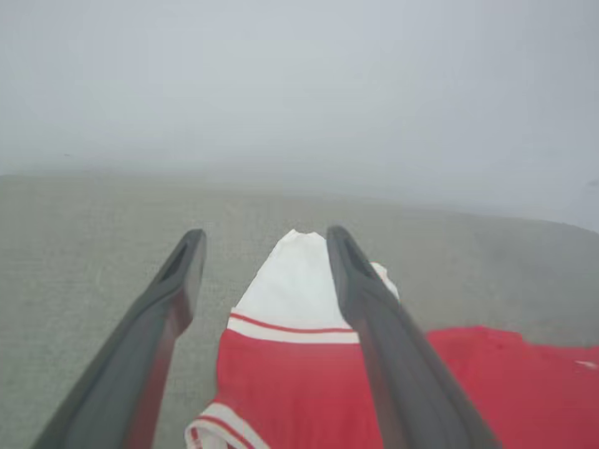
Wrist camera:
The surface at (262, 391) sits 22.2cm from the camera.
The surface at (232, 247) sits 32.7cm from the camera.
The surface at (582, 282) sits 42.9cm from the camera.
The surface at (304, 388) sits 23.0cm from the camera.
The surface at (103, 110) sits 44.4cm from the camera.
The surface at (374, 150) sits 56.3cm from the camera.
